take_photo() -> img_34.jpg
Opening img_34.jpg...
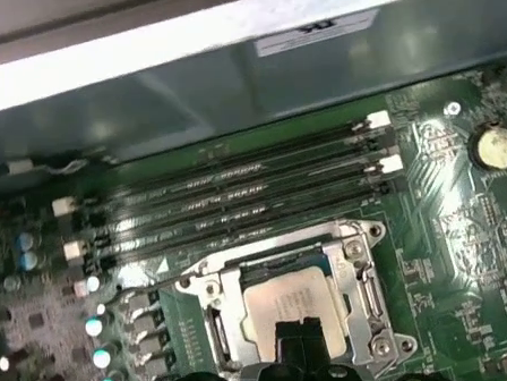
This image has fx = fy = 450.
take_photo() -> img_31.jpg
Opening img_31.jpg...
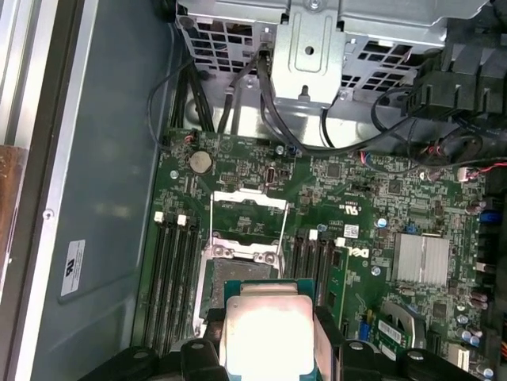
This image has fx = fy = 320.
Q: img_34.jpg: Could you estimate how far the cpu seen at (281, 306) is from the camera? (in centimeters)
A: It's 20.9 cm away.
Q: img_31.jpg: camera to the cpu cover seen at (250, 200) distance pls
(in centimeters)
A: The cpu cover seen at (250, 200) sits about 29.1 cm away.
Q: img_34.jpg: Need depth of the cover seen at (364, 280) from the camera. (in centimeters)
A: 20.8 cm from the camera.
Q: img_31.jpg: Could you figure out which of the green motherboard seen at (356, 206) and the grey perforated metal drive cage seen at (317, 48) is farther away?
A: The green motherboard is the farther one.
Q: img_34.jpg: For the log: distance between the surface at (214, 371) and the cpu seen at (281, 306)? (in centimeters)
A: Approximately 4.6 cm.
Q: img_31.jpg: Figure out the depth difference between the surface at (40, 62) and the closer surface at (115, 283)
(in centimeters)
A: 8.6 cm.
